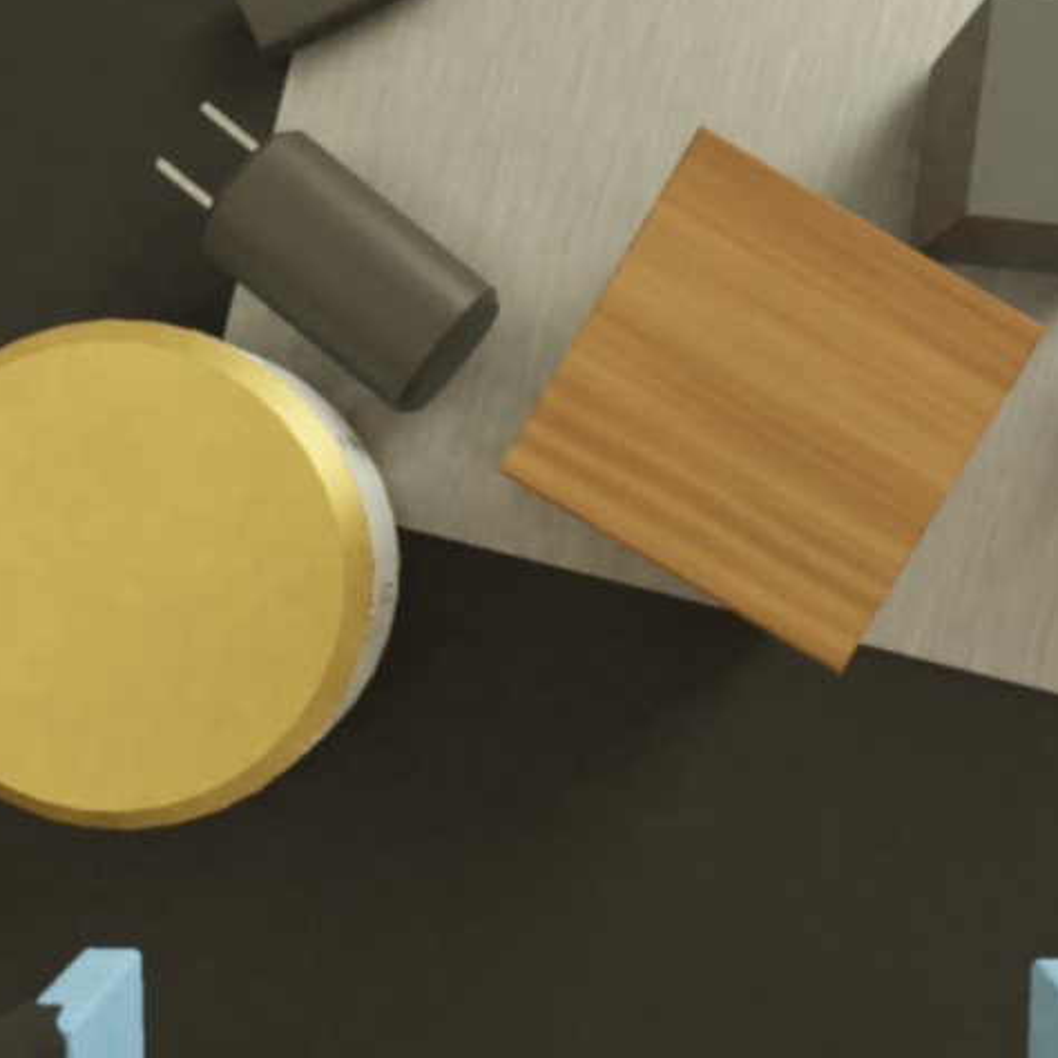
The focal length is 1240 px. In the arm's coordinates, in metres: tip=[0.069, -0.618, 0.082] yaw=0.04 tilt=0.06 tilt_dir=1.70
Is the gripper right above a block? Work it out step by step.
Block: pixel (771, 398)
Spot straight below the gripper: (587, 803)
Offset right in the picture ≈ 0.026 m
Offset up in the picture ≈ 0.074 m
Picture right, in the arm's axes = (cos(yaw), sin(yaw)) = (cos(0.04), sin(0.04)) = (0.999, 0.040)
Picture up, in the arm's axes = (-sin(yaw), cos(yaw)) = (-0.040, 0.999)
Move = offset right × picture right + offset up × picture up = 0.026 × (0.999, 0.040) + 0.074 × (-0.040, 0.999) = (0.023, 0.075) m
New position = tip + move = (0.069, -0.618) + (0.023, 0.075) = (0.092, -0.543) m
Length of the move = √(0.023² + 0.075²) = 0.078 m
Lined up (within 0.02 m)? 0.078 ≥ 0.02, so no
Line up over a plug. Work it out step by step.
Plug: pixel (344, 266)
Spot straight below the gripper: (587, 803)
Offset right in the picture ≈ -0.041 m
Offset up in the picture ≈ 0.098 m
Picture right, in the arm's axes = (cos(yaw), sin(yaw)) = (cos(0.04), sin(0.04)) = (0.999, 0.040)
Picture up, in the arm's axes = (-sin(yaw), cos(yaw)) = (-0.040, 0.999)
Move = offset right × picture right + offset up × picture up = -0.041 × (0.999, 0.040) + 0.098 × (-0.040, 0.999) = (-0.045, 0.096) m
New position = tip + move = (0.069, -0.618) + (-0.045, 0.096) = (0.024, -0.522) m
Length of the move = √((-0.045)² + 0.096²) = 0.106 m
Already lined up (within 0.02 m)? 0.106 ≥ 0.02, so no
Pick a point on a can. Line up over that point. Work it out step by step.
Can: pixel (130, 572)
Spot straight below the gripper: (587, 803)
Offset right in the picture ≈ -0.075 m
Offset up in the picture ≈ 0.047 m
Picture right, in the arm's axes = (cos(yaw), sin(yaw)) = (cos(0.04), sin(0.04)) = (0.999, 0.040)
Picture up, in the arm's axes = (-sin(yaw), cos(yaw)) = (-0.040, 0.999)
Move = offset right × picture right + offset up × picture up = -0.075 × (0.999, 0.040) + 0.047 × (-0.040, 0.999) = (-0.077, 0.044) m
New position = tip + move = (0.069, -0.618) + (-0.077, 0.044) = (-0.008, -0.574) m
Length of the move = √((-0.077)² + 0.044²) = 0.089 m
Already lined up (within 0.02 m)? 0.089 ≥ 0.02, so no
